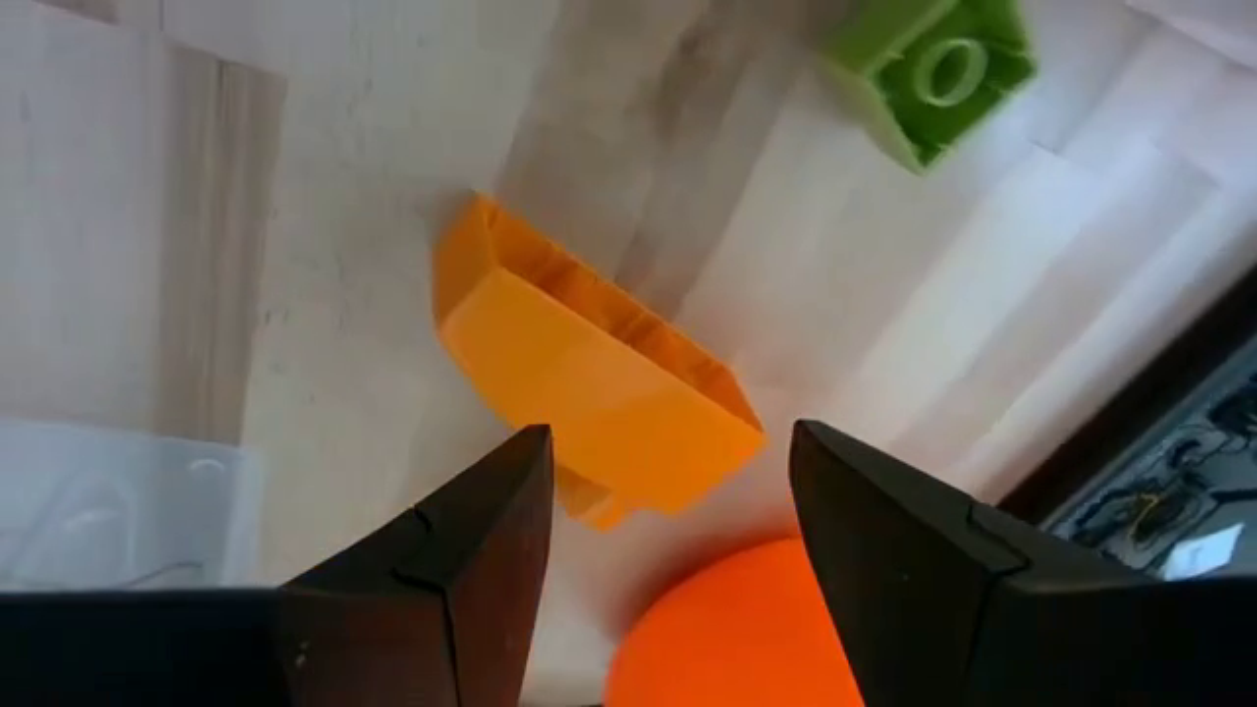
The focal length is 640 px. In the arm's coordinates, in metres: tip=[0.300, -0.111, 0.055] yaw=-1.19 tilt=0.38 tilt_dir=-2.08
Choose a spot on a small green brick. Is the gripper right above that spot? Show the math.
Small green brick: at (933, 71)
Spot straight below the gripper: (615, 290)
Gap right in the image: about 0.066 m
Gap up in the image: about 0.047 m
Image right, in the arm's axes = (cos(yaw), sin(yaw)) = (cos(-1.19), sin(-1.19)) = (0.372, -0.928)
Image up, in the arm's axes = (-sin(yaw), cos(yaw)) = (0.928, 0.372)
Move = gap right * image right + gap up * image up = 0.066 * (0.372, -0.928) + 0.047 * (0.928, 0.372) = (0.068, -0.044) m
Goal = tip + move = (0.300, -0.111) + (0.068, -0.044) = (0.368, -0.155) m
Length of the move = sqrt(0.068^2 + (-0.044)^2) = 0.081 m
Lined up (within 0.02 m)? 0.081 >= 0.02, so no
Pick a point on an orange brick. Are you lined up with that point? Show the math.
Orange brick: at (588, 401)
Spot straight below the gripper: (615, 290)
Gap right in the image: about -0.010 m
Gap up in the image: about -0.019 m
Image right, in the arm's axes = (cos(yaw), sin(yaw)) = (cos(-1.19), sin(-1.19)) = (0.372, -0.928)
Image up, in the arm's axes = (-sin(yaw), cos(yaw)) = (0.928, 0.372)
Move = gap right * image right + gap up * image up = -0.010 * (0.372, -0.928) + (-0.019) * (0.928, 0.372) = (-0.021, 0.002) m
Goal = tip + move = (0.300, -0.111) + (-0.021, 0.002) = (0.279, -0.109) m
Length of the move = sqrt((-0.021)^2 + 0.002^2) = 0.021 m
Lined up (within 0.02 m)? 0.021 >= 0.02, so no
